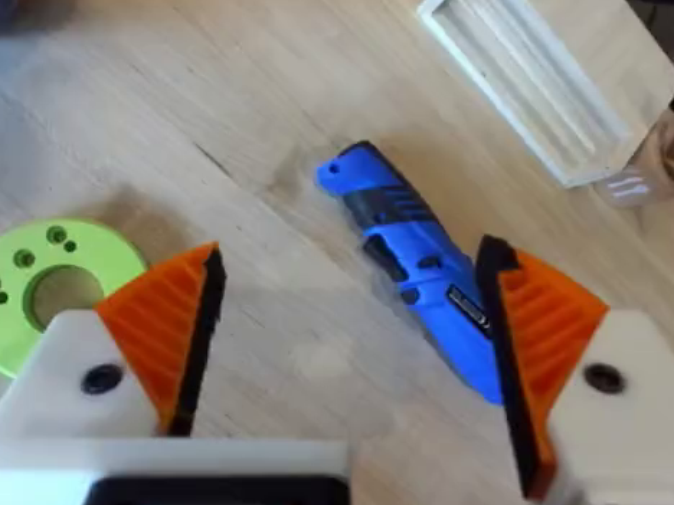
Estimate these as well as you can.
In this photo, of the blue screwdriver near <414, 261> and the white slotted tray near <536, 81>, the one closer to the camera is the blue screwdriver.
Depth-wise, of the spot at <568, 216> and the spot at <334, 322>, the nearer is the spot at <334, 322>.
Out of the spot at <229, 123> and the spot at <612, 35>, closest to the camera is the spot at <229, 123>.
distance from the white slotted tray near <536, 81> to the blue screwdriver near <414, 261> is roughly 18.9 centimeters
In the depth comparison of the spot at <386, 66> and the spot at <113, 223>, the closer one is the spot at <113, 223>.
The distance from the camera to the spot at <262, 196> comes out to 35.3 centimeters.
